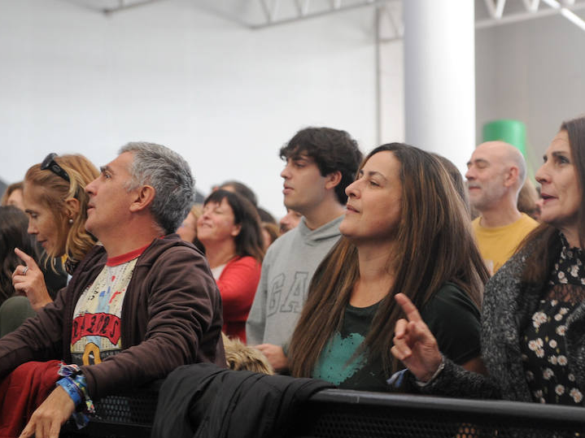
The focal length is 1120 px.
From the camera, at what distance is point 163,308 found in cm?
256

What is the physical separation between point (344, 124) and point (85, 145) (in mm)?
4986

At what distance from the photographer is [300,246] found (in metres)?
3.92

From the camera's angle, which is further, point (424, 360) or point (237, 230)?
point (237, 230)

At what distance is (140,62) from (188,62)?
862mm

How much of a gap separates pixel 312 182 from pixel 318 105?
15.3 metres

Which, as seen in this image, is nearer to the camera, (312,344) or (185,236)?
(312,344)

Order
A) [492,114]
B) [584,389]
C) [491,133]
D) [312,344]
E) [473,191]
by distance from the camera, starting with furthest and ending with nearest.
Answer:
1. [492,114]
2. [491,133]
3. [473,191]
4. [312,344]
5. [584,389]

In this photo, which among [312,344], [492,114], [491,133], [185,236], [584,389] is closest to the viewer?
[584,389]

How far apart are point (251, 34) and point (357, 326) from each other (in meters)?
16.1

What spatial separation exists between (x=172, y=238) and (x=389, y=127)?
17137mm

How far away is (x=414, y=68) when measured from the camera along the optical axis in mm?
5468

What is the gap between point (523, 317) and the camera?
235 centimetres

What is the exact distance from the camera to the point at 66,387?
7.43 ft

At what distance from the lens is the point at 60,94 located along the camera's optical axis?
1609 cm

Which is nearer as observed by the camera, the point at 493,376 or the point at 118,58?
the point at 493,376

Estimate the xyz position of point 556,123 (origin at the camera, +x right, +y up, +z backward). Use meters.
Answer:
(4.85, 1.75, -20.26)

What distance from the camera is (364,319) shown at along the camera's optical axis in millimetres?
2747

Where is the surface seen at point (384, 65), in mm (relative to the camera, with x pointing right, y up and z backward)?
(1648, 2756, -19944)

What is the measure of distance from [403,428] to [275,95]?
1671 cm

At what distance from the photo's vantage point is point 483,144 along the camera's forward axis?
4589 millimetres

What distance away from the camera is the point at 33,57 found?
15.9 meters

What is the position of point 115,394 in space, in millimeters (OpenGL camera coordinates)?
(-368, -367, -2363)
